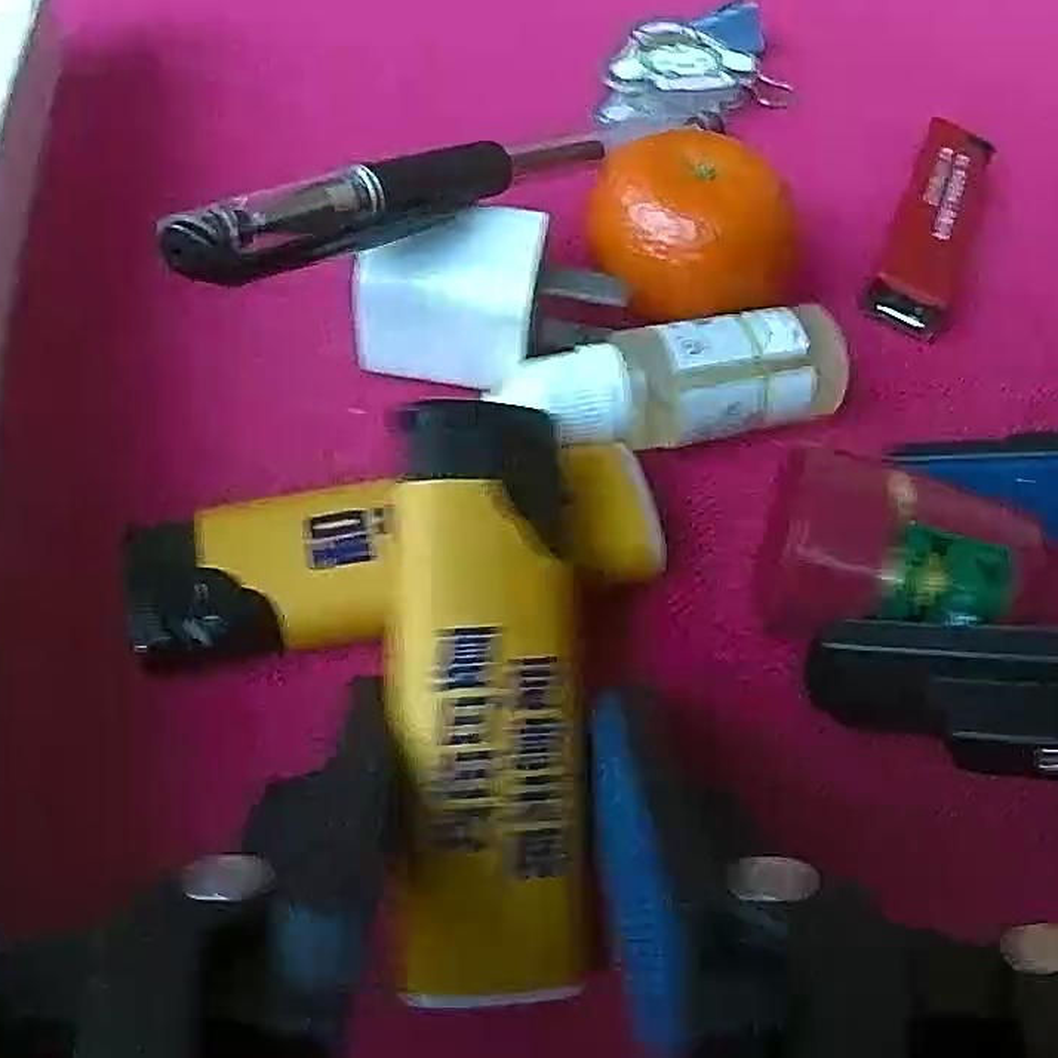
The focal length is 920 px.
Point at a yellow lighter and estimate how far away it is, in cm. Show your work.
Location: (482, 603)
Endpoints: (387, 705), (576, 698)
Apparent span = √((576 − 387)² + (705 − 698)²) = 189 px
Real span ≈ 2.3 cm
Distance from the camera = focal length × real span / apparent span = 920 × 2.3 / 189 = 11.2 cm
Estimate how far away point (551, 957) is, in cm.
10.0
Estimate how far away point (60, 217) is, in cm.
18.4
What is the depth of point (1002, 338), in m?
0.178
